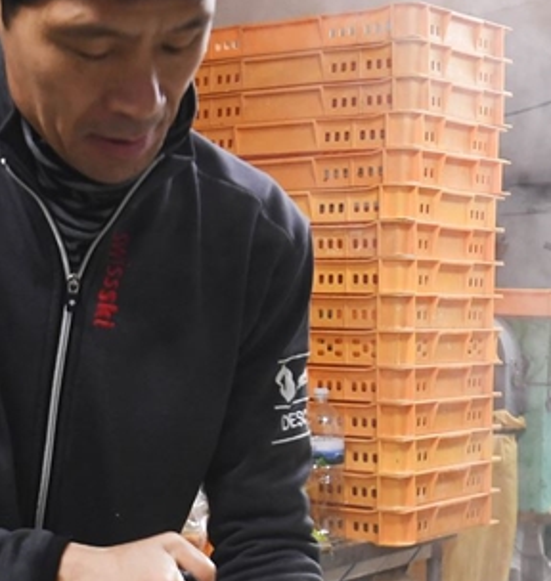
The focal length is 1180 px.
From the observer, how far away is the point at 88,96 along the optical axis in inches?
44.2

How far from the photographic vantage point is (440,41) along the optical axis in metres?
3.05

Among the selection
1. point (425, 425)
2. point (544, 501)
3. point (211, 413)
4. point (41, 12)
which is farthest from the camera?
point (544, 501)

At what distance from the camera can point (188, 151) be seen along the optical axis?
4.45 ft

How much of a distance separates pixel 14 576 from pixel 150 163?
0.46 meters

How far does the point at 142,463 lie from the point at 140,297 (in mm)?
183

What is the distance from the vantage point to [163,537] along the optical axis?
1.08 metres

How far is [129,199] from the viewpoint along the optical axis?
1307 millimetres

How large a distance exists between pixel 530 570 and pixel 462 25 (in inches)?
108

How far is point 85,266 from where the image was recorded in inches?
50.3

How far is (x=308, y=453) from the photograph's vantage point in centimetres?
146

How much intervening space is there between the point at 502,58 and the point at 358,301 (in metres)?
0.80

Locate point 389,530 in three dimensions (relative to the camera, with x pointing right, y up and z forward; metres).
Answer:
(0.29, -0.61, 2.97)

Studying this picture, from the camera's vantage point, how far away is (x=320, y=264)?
10.3 feet

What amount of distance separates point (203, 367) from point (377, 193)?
1743mm

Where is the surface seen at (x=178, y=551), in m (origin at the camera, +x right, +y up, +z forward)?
(-0.09, -0.24, 1.07)

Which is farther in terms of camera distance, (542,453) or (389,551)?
(542,453)

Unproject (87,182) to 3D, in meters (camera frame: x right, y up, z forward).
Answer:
(-0.20, 0.11, 1.28)

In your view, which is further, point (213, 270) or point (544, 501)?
point (544, 501)

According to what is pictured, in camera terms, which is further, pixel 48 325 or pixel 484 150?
pixel 484 150

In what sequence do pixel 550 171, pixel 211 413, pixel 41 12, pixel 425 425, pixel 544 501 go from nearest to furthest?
pixel 41 12, pixel 211 413, pixel 425 425, pixel 544 501, pixel 550 171

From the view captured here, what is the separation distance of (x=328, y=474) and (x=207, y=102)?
3.68 ft

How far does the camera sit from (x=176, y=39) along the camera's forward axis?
1.10 metres
